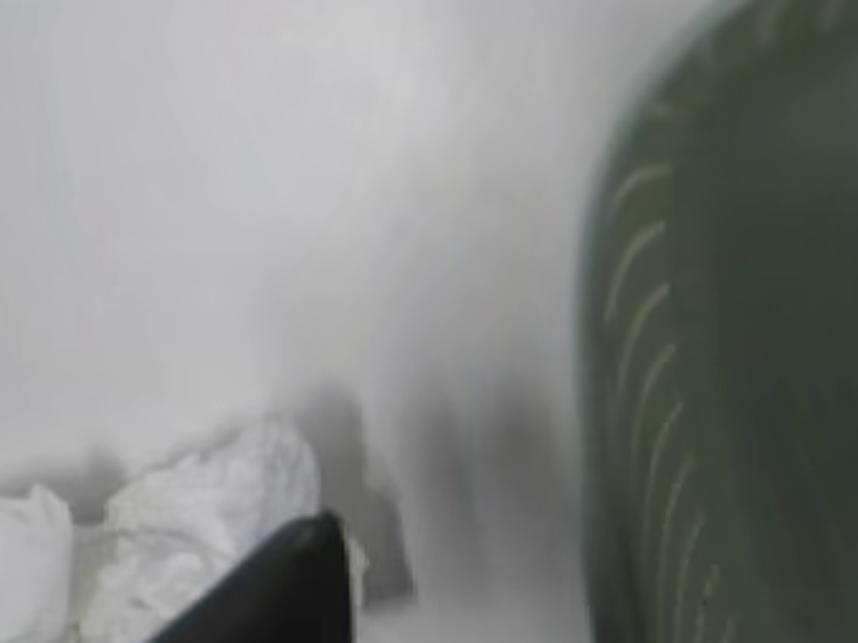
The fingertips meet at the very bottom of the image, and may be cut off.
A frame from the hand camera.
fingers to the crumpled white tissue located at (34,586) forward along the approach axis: 6.4 cm
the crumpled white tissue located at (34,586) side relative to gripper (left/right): Left
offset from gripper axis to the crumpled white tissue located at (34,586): Left 9.2 cm; down 3.9 cm
